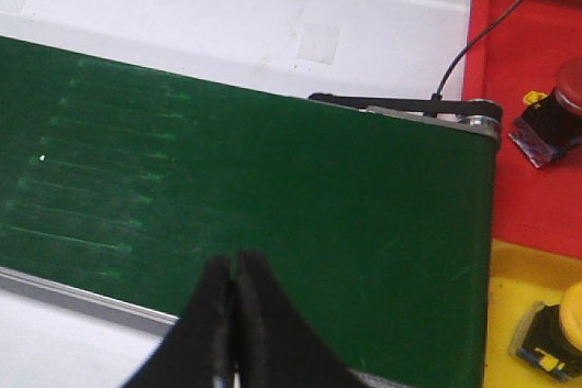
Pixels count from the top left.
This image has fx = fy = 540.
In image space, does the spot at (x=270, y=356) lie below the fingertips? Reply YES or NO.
YES

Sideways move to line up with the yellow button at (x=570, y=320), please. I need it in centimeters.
16.0 centimeters right

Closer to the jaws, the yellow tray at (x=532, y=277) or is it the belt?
the belt

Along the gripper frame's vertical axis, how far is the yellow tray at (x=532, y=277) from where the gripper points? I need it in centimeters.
12.4 centimeters down

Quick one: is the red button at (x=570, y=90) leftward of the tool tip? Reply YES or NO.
NO

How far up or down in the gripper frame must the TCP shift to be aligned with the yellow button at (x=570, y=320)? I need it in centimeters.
9.9 centimeters down

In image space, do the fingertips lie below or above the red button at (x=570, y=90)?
below

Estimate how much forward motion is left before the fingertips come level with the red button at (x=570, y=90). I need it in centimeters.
22.2 centimeters

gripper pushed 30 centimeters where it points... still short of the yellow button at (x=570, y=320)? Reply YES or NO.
NO

